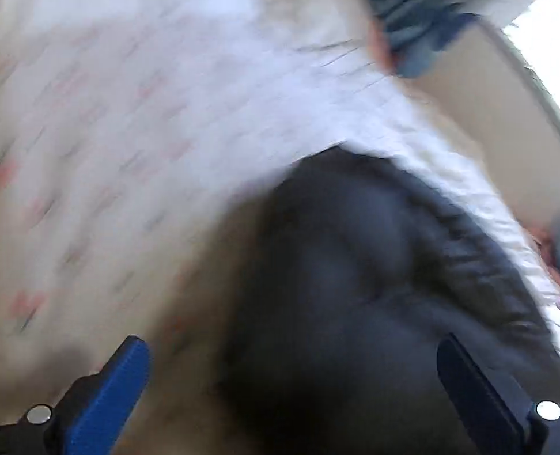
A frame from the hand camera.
### Give me the range from the camera to pixel column 77, row 78.
6.8 inches

### Camera-to-pixel column 84, row 294 range?
5.1 inches

### Camera-to-pixel column 162, row 205 range?
7.2 inches

### Pixel column 169, row 101 further away than pixel column 552, row 187? Write 1 for yes and 0 for no.
0

### Give me the depth of pixel column 372, row 78.
32.5 inches

